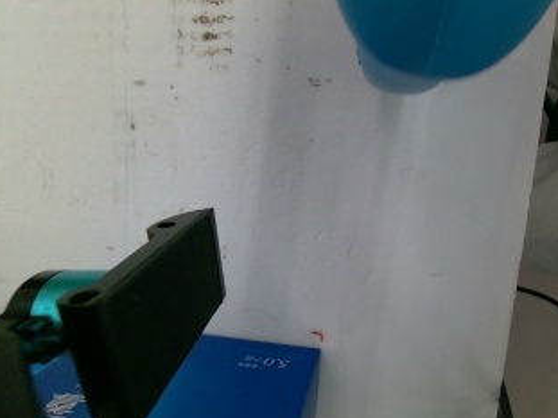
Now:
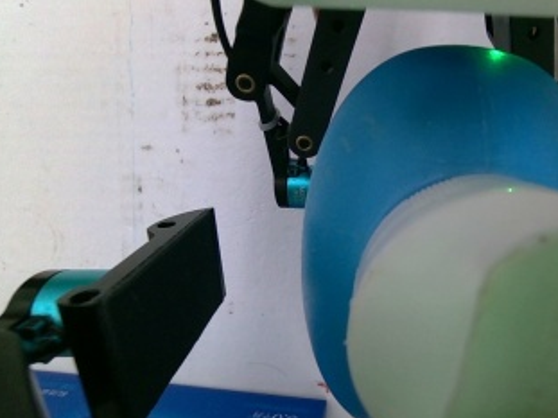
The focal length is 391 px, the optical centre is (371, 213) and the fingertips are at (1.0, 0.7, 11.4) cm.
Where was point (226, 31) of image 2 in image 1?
out of view
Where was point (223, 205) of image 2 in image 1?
[218, 144]
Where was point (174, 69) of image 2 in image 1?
[170, 0]
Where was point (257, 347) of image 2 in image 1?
[250, 292]
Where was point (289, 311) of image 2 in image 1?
[285, 256]
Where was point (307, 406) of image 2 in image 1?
[301, 352]
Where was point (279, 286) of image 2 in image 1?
[273, 230]
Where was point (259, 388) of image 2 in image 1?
[251, 335]
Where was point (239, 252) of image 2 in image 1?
[234, 193]
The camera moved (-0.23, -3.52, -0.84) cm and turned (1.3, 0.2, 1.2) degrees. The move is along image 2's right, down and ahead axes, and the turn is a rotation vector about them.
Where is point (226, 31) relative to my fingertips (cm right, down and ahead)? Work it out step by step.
Same point in image 1: out of view, so can't triangulate
Depth by eye ≈ 27.8 cm
Right of the camera ≈ -10.4 cm
Down from the camera ≈ -13.1 cm
From the fingertips = (right, down, depth) - fingertips = (-10.4, -13.1, 27.8) - (1.0, 0.7, 11.4) = (-11.4, -13.8, 16.4) cm
Between the fingers? no
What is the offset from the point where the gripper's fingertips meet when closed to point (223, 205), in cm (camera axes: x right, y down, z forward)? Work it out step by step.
Same point in image 1: (218, 144)
Lens distortion: small
Without the rotation = (218, 144) rotated by (-1.3, -0.2, -1.2) degrees = (216, 156)
Parallax in y = 156 - 205 = -49 px
Pixels from centre = 156 - 213 = -57 px
Depth = (focal length × move down - pixels from centre × move ahead) / parallax = (391 × (-3.52) - (-57) × (-0.84)) / (-49) = (-1376.32 - 47.88) / (-49) = -1424.2 / (-49) = 29.1 cm
Right of the camera = (x - centre x) × depth / focal length = (223 - 371) × 29.1 / 391 = -11.0 cm
Down from the camera = (y - centre y) × depth / focal length = (205 - 213) × 29.1 / 391 = -0.6 cm
From the fingertips = (right, down, depth) - fingertips = (-11.0, -0.6, 29.1) - (1.0, 0.7, 11.4) = (-12.0, -1.3, 17.7) cm
Between the fingers? no
